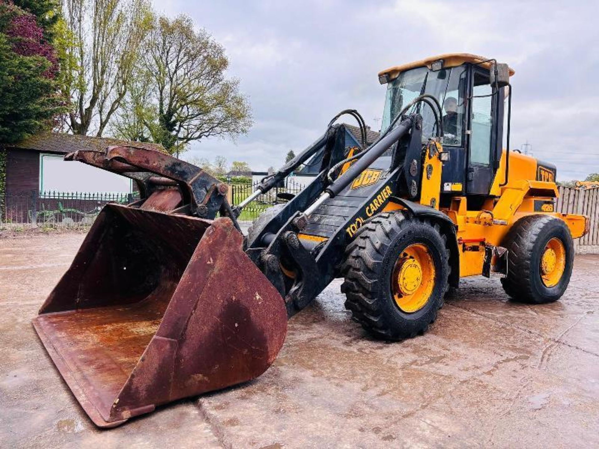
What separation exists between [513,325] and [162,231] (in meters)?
3.40

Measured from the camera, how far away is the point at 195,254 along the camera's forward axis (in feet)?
8.58

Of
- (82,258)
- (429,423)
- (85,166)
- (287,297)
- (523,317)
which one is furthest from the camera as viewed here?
(85,166)

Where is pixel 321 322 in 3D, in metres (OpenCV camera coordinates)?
(0.21, 0.94, 4.52)

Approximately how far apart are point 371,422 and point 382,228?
1.59 metres

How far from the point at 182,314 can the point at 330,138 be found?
3.20m

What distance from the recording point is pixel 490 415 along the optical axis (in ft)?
8.71

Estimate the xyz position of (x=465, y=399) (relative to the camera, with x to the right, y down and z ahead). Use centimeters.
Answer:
(100, 106, 285)

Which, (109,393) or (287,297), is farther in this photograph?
(287,297)

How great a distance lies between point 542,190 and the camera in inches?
236

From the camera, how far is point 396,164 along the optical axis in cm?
439

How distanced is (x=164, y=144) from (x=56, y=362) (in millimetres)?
26184

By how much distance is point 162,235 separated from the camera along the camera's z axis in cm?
380

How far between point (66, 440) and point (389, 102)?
490 centimetres

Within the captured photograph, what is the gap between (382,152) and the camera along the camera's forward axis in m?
4.07

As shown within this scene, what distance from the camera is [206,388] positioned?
2703mm

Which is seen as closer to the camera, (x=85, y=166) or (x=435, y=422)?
(x=435, y=422)

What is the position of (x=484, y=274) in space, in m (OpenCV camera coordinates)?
(2.05, 0.55, 5.21)

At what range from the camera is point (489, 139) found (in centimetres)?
545

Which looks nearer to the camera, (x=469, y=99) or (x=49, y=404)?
(x=49, y=404)

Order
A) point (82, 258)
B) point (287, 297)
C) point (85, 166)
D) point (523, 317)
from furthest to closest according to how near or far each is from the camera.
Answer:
point (85, 166), point (523, 317), point (82, 258), point (287, 297)

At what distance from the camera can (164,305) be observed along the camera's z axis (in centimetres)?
414

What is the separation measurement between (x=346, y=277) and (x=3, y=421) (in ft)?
7.67
